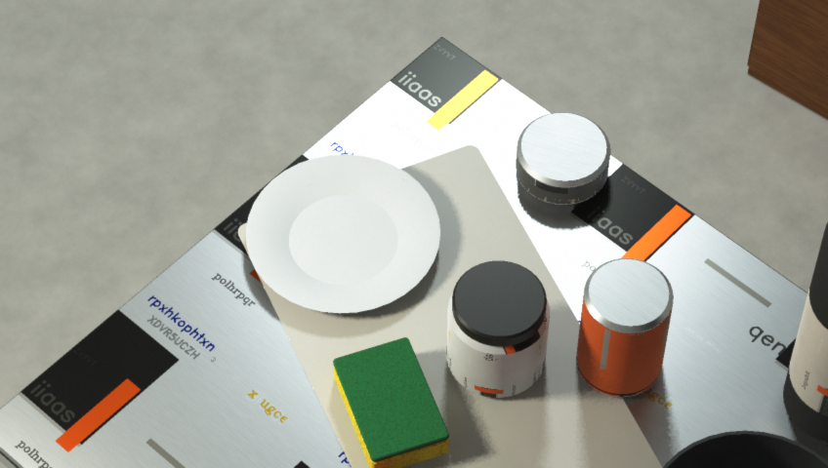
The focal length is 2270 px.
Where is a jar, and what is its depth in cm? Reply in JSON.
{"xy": [497, 329], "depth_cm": 186.4}
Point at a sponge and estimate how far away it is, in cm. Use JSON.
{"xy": [391, 405], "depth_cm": 189.8}
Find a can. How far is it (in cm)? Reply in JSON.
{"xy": [624, 327], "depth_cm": 184.9}
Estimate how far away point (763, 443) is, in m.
1.816
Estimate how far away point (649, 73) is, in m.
3.292
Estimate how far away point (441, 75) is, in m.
2.140
